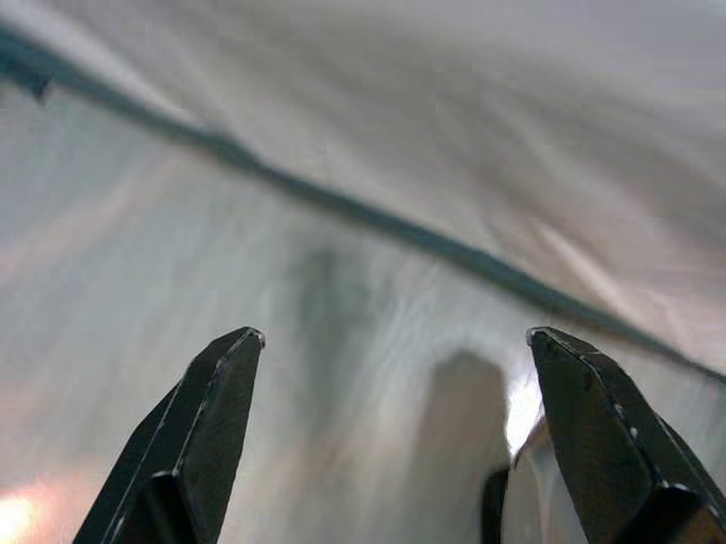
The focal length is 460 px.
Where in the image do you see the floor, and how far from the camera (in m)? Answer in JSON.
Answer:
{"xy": [170, 228], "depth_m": 0.591}

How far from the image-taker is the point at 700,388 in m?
0.488

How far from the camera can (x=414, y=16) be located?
156 mm

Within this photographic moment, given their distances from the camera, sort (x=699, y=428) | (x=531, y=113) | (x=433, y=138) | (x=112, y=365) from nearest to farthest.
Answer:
(x=531, y=113) < (x=433, y=138) < (x=699, y=428) < (x=112, y=365)

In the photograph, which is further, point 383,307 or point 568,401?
point 383,307

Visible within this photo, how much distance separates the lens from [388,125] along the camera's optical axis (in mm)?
224

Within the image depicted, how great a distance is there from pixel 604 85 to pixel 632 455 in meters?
0.118

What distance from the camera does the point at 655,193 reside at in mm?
174

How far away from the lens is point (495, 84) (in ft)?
0.540

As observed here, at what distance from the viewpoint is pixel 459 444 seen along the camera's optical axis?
1.668 ft

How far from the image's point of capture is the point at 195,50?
25.0cm

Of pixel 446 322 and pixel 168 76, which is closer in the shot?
pixel 168 76

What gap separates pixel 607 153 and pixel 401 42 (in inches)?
3.38

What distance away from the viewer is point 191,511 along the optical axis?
7.2 cm

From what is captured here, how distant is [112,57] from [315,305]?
0.324 metres

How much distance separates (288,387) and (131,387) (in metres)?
0.200

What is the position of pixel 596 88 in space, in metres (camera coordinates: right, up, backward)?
(0.072, 0.058, -0.146)

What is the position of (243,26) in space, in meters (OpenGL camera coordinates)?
(-0.057, 0.112, -0.210)
